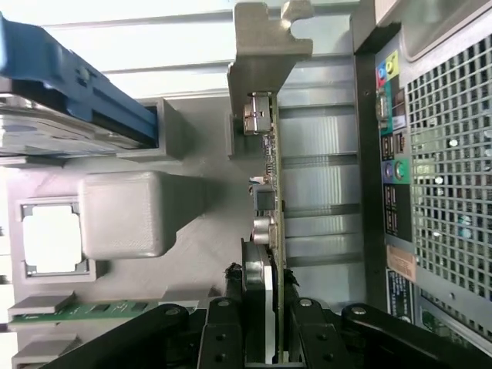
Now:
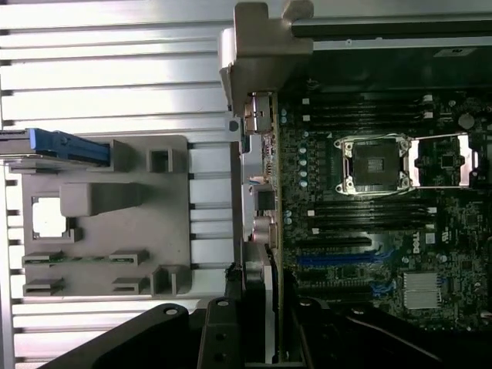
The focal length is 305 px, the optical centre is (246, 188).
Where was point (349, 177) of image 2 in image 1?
out of view
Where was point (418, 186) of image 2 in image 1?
out of view
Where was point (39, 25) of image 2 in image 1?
out of view
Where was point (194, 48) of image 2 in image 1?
out of view
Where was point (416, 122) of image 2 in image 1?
out of view
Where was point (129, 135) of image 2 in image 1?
[182, 98]
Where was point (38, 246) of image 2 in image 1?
[35, 288]
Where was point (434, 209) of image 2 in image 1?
out of view
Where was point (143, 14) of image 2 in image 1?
out of view
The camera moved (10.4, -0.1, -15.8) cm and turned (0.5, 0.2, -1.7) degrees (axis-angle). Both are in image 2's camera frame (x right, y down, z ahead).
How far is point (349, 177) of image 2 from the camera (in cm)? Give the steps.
Same point in image 1: out of view, so can't triangulate
Depth by eye ≈ 37.7 cm
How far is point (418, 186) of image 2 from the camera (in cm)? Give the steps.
Same point in image 1: out of view, so can't triangulate
Depth by eye ≈ 36.6 cm
